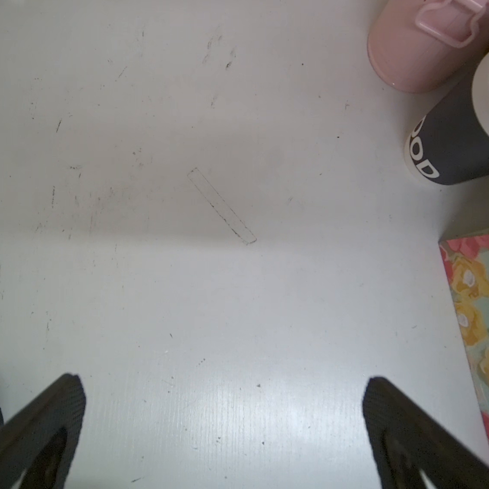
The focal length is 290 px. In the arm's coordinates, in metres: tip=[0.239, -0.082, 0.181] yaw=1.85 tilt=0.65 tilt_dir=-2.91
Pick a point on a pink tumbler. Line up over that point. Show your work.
Pink tumbler: at (447, 11)
Going straight down, the gripper lands at: (217, 323)
Error right in the image ≈ 0.168 m
Error up in the image ≈ 0.218 m
Image right, in the arm's axes = (cos(yaw), sin(yaw)) = (cos(1.85), sin(1.85)) = (-0.276, 0.961)
Image up, in the arm's axes = (-sin(yaw), cos(yaw)) = (-0.961, -0.276)
Move = error right × image right + error up × image up = 0.168 × (-0.276, 0.961) + 0.218 × (-0.961, -0.276) = (-0.256, 0.101) m
New position = tip + move = (0.239, -0.082) + (-0.256, 0.101) = (-0.017, 0.019) m
Distance to move = √((-0.256)² + 0.101²) = 0.275 m
Lined up already (within 0.02 m)? 0.275 ≥ 0.02, so no
